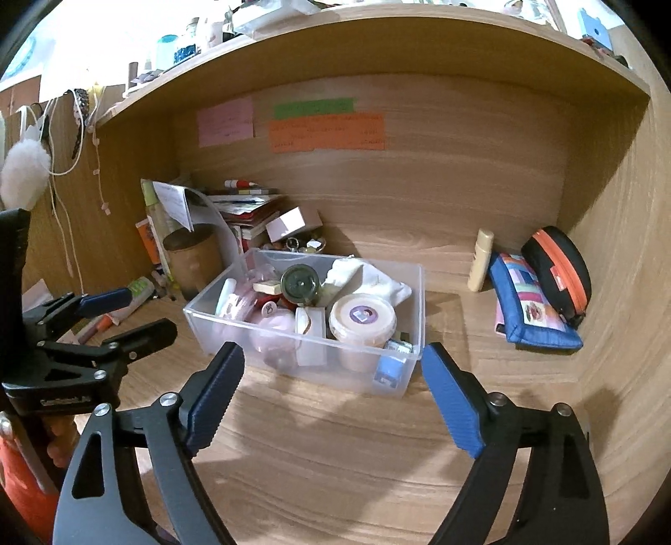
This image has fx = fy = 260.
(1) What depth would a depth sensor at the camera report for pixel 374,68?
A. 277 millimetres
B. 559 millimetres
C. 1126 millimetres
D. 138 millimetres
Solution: A
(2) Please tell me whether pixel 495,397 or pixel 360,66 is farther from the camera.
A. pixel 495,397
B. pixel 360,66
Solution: B
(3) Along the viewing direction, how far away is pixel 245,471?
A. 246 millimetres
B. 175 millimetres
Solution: B
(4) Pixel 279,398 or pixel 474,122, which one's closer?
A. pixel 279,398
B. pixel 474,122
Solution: A
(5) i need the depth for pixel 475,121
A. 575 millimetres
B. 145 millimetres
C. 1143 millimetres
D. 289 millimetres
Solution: D
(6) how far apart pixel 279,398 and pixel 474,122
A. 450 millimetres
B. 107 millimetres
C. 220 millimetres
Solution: A
